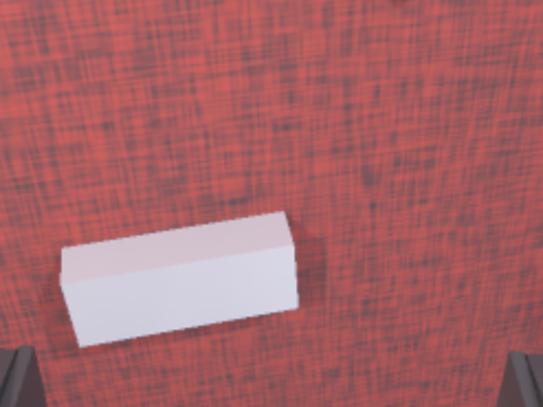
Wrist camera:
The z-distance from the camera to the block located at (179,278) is 36.4 centimeters.
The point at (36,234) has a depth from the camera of 36.5 centimeters.
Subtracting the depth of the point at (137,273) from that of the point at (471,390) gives 12.8 centimeters.
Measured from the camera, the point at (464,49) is 34.5 centimeters away.
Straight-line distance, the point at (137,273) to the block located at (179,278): 1.8 centimeters.
